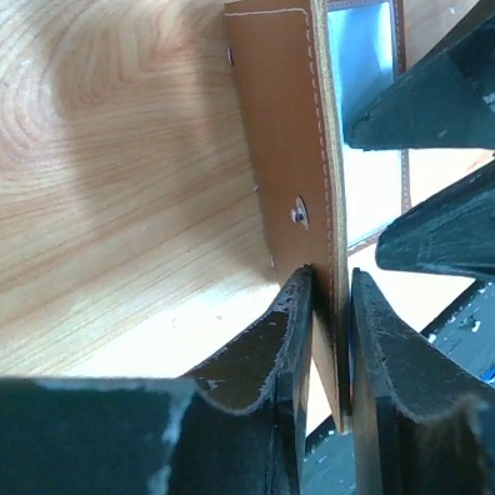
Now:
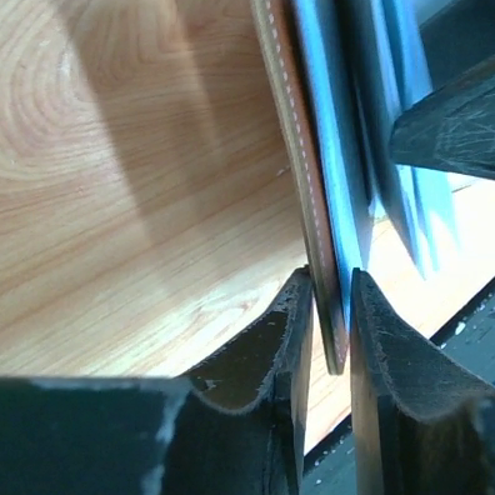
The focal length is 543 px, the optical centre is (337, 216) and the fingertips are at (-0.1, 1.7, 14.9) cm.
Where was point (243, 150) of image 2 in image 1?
[218, 167]
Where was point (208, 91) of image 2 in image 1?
[186, 110]
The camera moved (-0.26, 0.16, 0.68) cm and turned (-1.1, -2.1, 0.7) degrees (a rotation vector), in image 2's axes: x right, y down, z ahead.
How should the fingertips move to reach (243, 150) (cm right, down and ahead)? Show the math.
Same point in image 1: (218, 167)
Lens distortion: small
Corrected for the turn = (218, 167) rotated by (1.1, 2.1, -0.7) degrees = (238, 158)
Shift in y = 158 - 150 = 8 px, too small to triangulate
Depth by eye ≈ 17.6 cm
Right of the camera = (x - centre x) * depth / focal length = (243 - 337) * 17.6 / 543 = -3.0 cm
Down from the camera = (y - centre y) * depth / focal length = (150 - 216) * 17.6 / 543 = -2.1 cm
Offset = (right, down, depth) - fingertips = (-3.0, -2.1, 17.6) - (-0.1, 1.7, 14.9) = (-2.9, -3.8, 2.7) cm
Between the fingers? no
